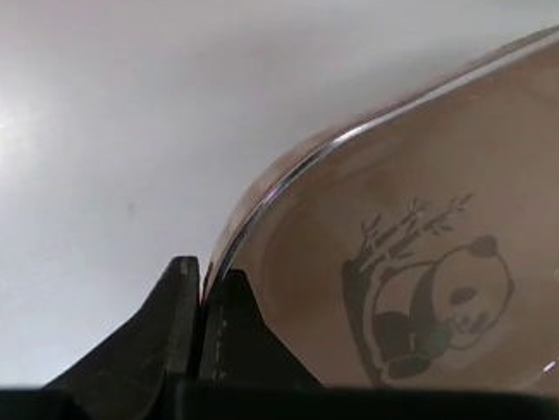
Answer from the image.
foreground pick, the spot at (257,324) vs the spot at (174,90) = spot at (257,324)
distance from camera to the spot at (100,260) (mm) = 302
nearest to cam (the spot at (138,2)|the spot at (513,160)) = spot at (513,160)
camera-nearest of the spot at (148,154) and the spot at (489,329) = spot at (489,329)
